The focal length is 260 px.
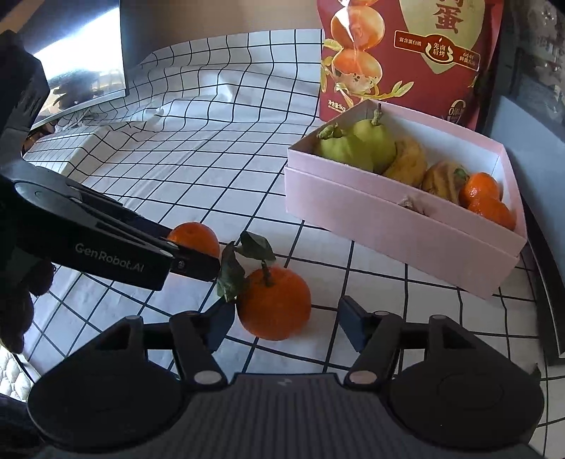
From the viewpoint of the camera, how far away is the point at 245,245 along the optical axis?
0.15 metres

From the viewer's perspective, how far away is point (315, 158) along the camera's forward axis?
0.19 m

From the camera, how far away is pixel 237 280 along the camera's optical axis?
12.7 cm

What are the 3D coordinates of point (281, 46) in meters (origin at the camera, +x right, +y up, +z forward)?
(-0.006, 0.348, 0.384)

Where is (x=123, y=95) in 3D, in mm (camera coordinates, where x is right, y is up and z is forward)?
(-312, 278, 383)

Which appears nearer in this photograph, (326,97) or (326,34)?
(326,34)

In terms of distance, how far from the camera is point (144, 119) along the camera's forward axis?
46.3cm

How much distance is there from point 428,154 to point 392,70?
12.0 centimetres

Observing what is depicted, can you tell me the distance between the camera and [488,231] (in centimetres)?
13.4

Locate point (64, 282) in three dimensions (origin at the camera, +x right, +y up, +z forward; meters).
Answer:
(-0.220, -0.044, 0.192)

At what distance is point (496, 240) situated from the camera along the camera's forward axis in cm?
13.3

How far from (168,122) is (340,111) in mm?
318

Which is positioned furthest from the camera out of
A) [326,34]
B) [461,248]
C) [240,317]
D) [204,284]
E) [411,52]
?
[326,34]

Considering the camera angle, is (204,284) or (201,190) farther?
(201,190)

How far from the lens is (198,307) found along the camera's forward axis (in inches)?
7.01

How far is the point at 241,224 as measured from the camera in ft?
0.78

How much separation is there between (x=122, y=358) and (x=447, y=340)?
99 millimetres

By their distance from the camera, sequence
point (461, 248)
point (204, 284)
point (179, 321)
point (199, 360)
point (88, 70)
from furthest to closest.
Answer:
point (88, 70) → point (204, 284) → point (461, 248) → point (179, 321) → point (199, 360)

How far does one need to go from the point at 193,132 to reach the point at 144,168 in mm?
120

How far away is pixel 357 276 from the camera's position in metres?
0.19

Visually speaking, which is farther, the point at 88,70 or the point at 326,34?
the point at 88,70

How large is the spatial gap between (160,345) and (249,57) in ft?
1.68
